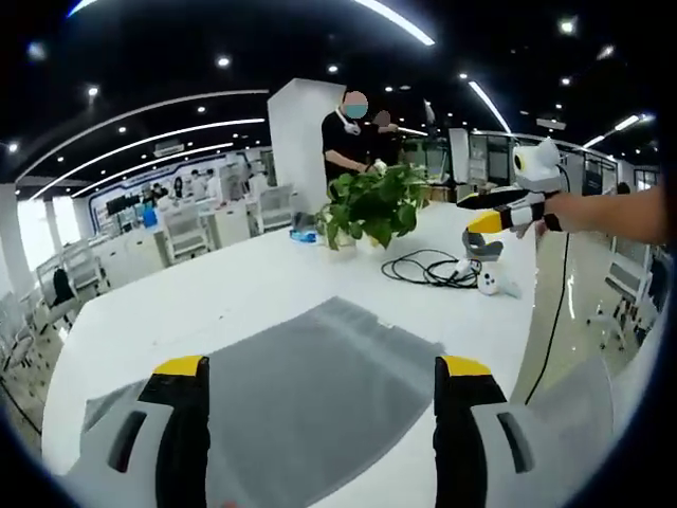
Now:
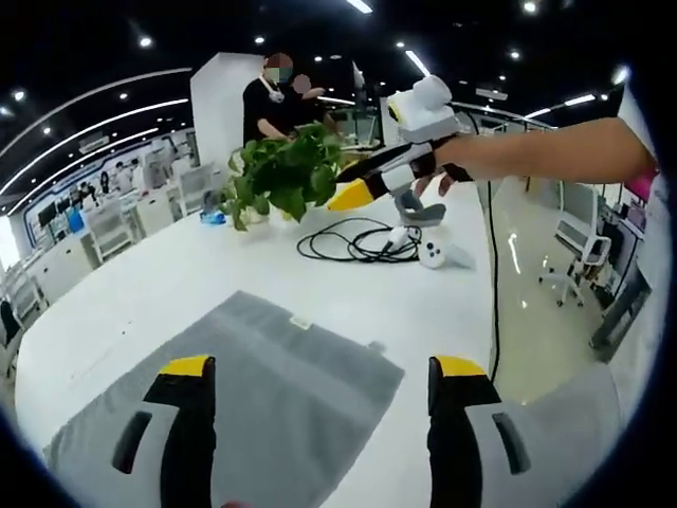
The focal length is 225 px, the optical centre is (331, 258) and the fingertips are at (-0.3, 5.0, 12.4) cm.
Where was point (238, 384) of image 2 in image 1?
[330, 364]
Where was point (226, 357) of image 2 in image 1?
[321, 343]
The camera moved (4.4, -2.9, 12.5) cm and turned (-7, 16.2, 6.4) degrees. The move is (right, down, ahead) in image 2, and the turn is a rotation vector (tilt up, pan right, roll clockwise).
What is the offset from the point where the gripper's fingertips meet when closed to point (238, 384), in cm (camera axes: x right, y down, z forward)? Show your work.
Same point in image 1: (330, 364)
Lens distortion: too large to triangulate
Estimated depth ~ 25.0 cm
Right of the camera ~ -12.6 cm
Down from the camera ~ 17.0 cm
Offset = (right, down, depth) - fingertips = (-12.6, 17.0, 25.0) - (-0.3, 5.0, 12.4) = (-12.3, 12.0, 12.6) cm
Between the fingers? no
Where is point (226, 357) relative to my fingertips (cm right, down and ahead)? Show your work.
Same point in image 1: (321, 343)
Lens distortion: too large to triangulate
Estimated depth ~ 29.0 cm
Right of the camera ~ -15.8 cm
Down from the camera ~ 14.9 cm
Offset = (right, down, depth) - fingertips = (-15.8, 14.9, 29.0) - (-0.3, 5.0, 12.4) = (-15.5, 9.9, 16.6) cm
Between the fingers? no
